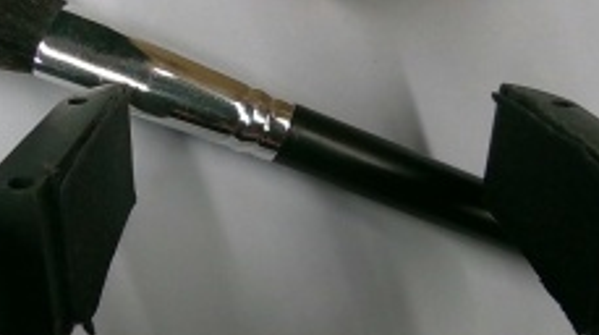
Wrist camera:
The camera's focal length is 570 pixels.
How far is the black handle at (333, 150) from where the picture was taken?
A. 0.183 meters
B. 0.104 meters
Answer:
B
How much jaw opening does the chrome ferrule require?
Answer:
0.012 meters.
Could you tell me how long the chrome ferrule is in the real world?
A. 0.045 meters
B. 0.172 meters
C. 0.088 meters
Answer:
A
